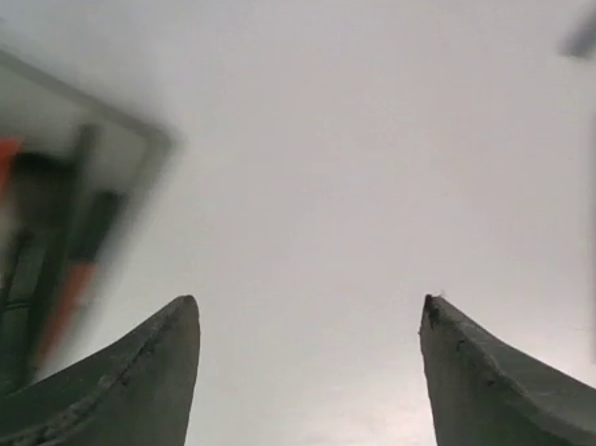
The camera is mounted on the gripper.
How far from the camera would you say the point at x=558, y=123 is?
Roughly 29cm from the viewpoint.

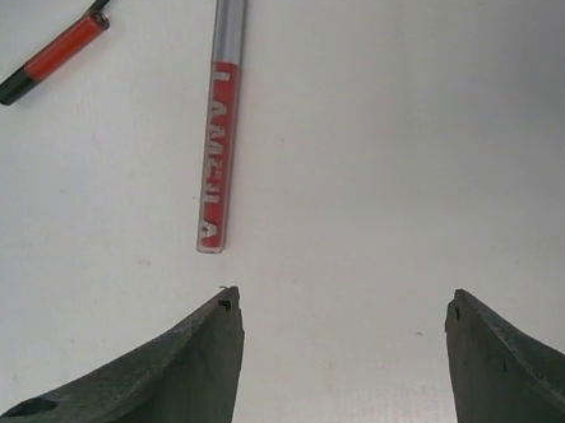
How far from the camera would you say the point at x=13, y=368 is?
Roughly 40cm from the viewpoint.

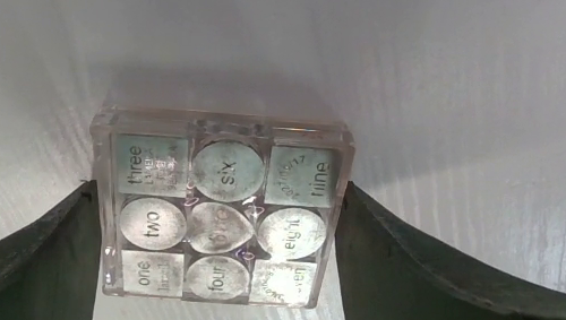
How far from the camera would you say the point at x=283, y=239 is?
Roughly 14cm from the viewpoint.

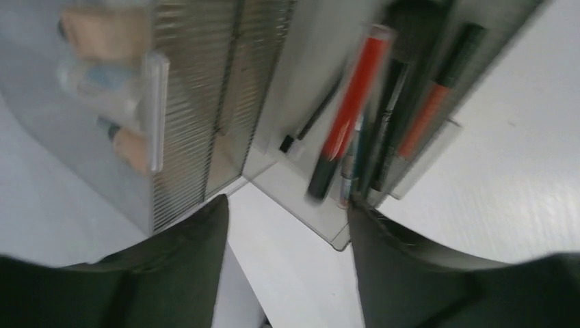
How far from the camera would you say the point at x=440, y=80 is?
Roughly 20cm from the viewpoint.

